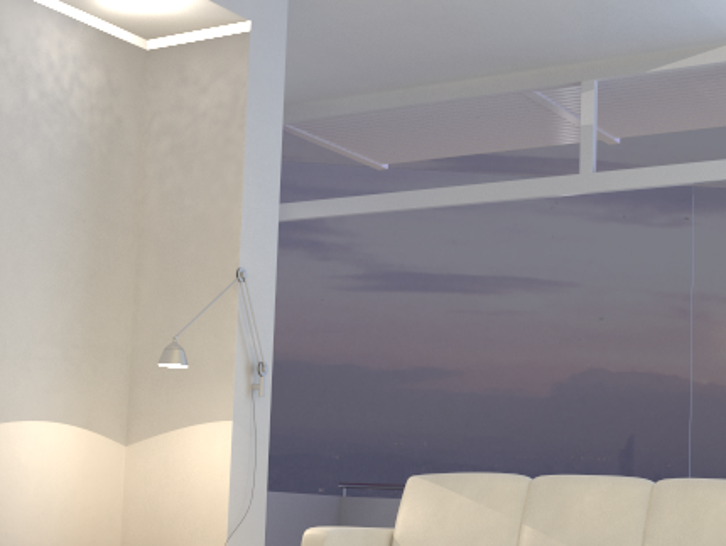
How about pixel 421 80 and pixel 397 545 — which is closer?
pixel 397 545

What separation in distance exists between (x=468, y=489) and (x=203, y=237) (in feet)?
6.69

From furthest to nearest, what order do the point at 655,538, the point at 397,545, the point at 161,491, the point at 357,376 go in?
the point at 357,376 > the point at 161,491 > the point at 397,545 > the point at 655,538

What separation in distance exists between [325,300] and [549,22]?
5.76 metres

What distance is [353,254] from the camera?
14.5 metres

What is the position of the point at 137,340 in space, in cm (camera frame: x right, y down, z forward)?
(-124, 37, 816)

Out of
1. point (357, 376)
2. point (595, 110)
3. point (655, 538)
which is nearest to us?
point (655, 538)

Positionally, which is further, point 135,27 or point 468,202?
point 468,202

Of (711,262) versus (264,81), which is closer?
(264,81)

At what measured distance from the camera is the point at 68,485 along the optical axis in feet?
25.1

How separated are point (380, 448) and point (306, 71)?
5125mm

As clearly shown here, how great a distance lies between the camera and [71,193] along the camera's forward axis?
7.82m

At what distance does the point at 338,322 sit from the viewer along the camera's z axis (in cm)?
1441

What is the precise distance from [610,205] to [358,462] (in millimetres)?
3545

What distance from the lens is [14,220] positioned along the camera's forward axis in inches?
293

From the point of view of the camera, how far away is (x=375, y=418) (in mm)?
14331

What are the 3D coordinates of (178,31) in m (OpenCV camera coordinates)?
(-1.02, -1.33, 8.28)

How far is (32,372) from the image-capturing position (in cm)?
748

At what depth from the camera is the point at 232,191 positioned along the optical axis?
26.2 feet

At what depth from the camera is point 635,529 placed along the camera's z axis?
6628mm

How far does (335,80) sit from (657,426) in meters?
6.03

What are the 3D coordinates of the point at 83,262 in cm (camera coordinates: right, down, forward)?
(-148, -6, 787)

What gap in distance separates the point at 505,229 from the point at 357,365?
1.99 m
